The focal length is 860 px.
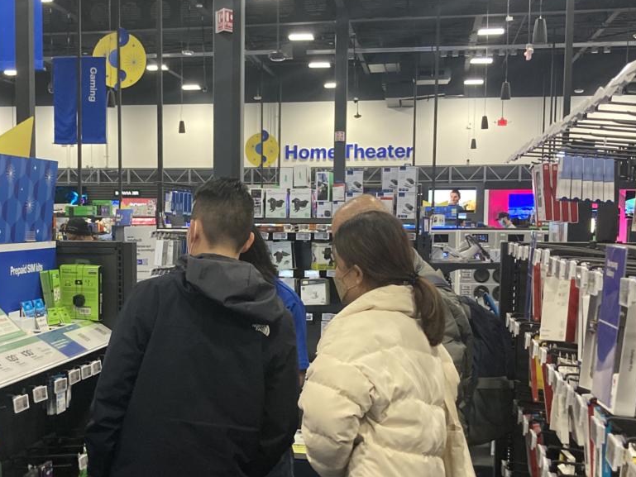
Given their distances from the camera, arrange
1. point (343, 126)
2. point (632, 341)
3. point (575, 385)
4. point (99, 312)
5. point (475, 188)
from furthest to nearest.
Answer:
point (475, 188) > point (343, 126) > point (99, 312) > point (575, 385) > point (632, 341)

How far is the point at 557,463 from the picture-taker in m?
2.70

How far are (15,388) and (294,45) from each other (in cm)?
1798

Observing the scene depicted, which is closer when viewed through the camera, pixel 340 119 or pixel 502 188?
pixel 340 119

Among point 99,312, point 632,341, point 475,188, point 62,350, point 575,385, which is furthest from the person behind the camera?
point 475,188

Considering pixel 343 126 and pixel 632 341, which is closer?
pixel 632 341

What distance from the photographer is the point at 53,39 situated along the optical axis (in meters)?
20.2

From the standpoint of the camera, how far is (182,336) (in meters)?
2.44

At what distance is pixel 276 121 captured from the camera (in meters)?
24.3

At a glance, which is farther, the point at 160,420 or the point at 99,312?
the point at 99,312

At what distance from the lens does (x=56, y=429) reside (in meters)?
3.69

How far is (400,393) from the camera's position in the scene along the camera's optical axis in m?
2.32

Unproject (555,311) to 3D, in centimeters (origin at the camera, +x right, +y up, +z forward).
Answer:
(71, -22, 263)

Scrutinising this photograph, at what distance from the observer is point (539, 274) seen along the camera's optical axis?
125 inches

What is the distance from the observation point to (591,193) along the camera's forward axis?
3.74 metres

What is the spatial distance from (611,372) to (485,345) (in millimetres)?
1719

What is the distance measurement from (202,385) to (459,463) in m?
0.81

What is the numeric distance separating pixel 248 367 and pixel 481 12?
16.6 m

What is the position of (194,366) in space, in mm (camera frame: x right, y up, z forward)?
(-357, -371, 2446)

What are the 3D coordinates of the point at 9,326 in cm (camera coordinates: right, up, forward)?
(-123, -35, 333)

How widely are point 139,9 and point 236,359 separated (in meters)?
16.1

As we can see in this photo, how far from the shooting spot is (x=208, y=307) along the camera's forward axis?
2.49 m

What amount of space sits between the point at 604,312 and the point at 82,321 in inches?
107
